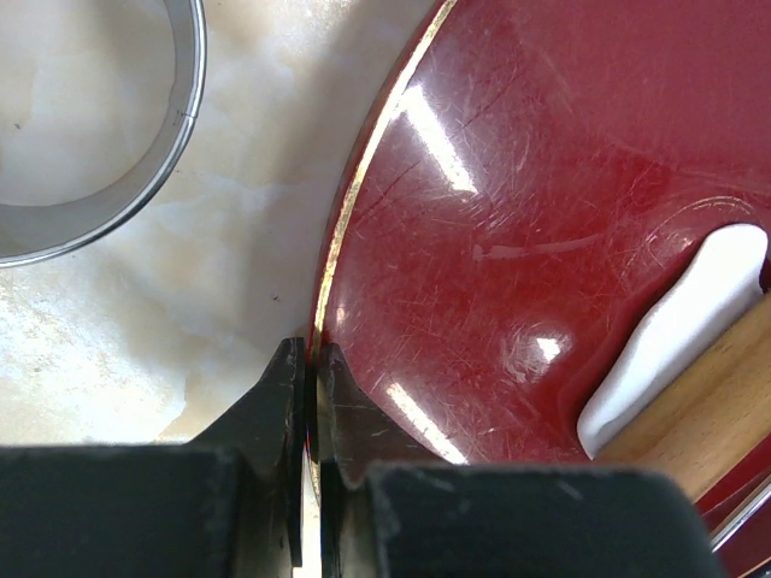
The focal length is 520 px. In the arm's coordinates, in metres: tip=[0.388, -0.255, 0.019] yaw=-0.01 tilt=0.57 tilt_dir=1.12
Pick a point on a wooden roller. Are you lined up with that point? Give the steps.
Wooden roller: at (717, 410)
Spot straight below the gripper: (309, 355)
Error right in the image ≈ 0.136 m
Error up in the image ≈ -0.029 m
Image right, in the arm's axes = (cos(yaw), sin(yaw)) = (cos(-0.01), sin(-0.01)) = (1.000, -0.010)
Image up, in the arm's axes = (-sin(yaw), cos(yaw)) = (0.010, 1.000)
Move = error right × image right + error up × image up = 0.136 × (1.000, -0.010) + (-0.029) × (0.010, 1.000) = (0.136, -0.030) m
New position = tip + move = (0.388, -0.255) + (0.136, -0.030) = (0.524, -0.285) m
Distance to move = √(0.136² + (-0.030)²) = 0.139 m
Lined up (within 0.02 m)? 0.139 ≥ 0.02, so no
